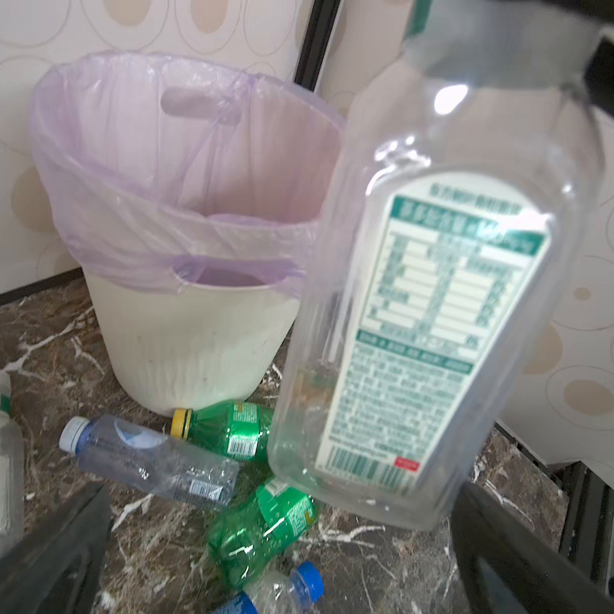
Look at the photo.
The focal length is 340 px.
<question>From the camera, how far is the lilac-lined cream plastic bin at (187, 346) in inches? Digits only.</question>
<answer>11.9</answer>
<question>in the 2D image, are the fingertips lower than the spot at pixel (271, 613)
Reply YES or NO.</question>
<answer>NO</answer>
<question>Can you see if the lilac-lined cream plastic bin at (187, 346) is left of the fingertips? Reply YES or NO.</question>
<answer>YES</answer>
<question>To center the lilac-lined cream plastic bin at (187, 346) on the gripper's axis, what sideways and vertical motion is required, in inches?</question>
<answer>left by 3.1 and down by 3.0</answer>
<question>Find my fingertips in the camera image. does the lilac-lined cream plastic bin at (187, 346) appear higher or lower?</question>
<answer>higher</answer>
